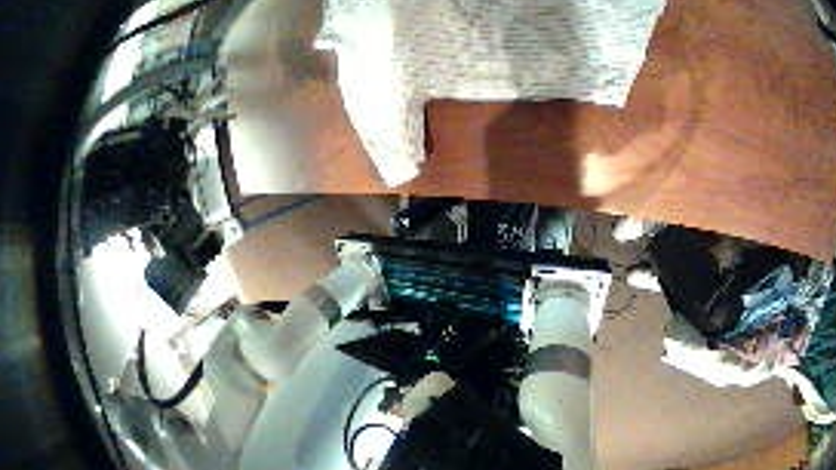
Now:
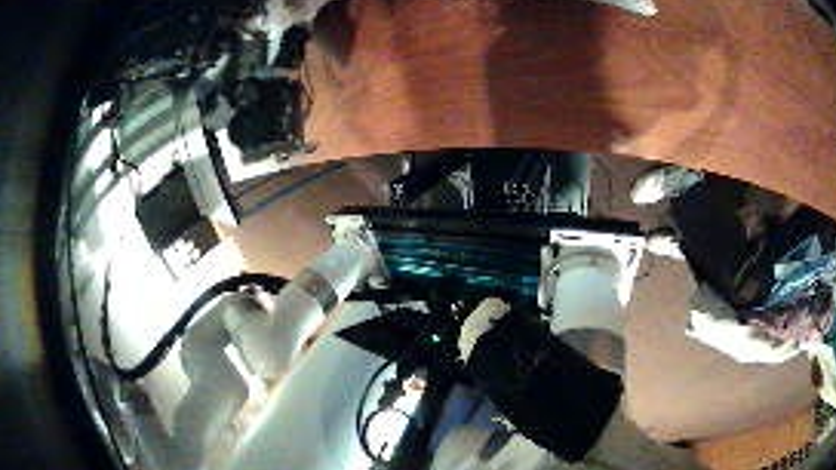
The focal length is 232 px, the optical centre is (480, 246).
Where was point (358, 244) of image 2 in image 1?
[363, 267]
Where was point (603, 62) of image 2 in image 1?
[577, 140]
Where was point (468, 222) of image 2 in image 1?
[461, 254]
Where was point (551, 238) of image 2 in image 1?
[532, 271]
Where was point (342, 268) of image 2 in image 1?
[347, 289]
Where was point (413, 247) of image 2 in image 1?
[412, 273]
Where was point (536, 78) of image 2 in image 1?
[525, 150]
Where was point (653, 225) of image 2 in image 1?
[633, 261]
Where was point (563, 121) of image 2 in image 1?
[544, 184]
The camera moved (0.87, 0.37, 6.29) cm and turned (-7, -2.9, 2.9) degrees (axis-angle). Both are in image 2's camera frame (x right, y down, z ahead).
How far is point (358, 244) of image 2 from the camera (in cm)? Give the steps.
Match in image 1: (363, 267)
Lens distortion: too large to triangulate
Depth by eye ~ 44.4 cm
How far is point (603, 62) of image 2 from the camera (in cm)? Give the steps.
Match in image 1: (577, 140)
Lens distortion: too large to triangulate
Depth by eye ~ 14.5 cm
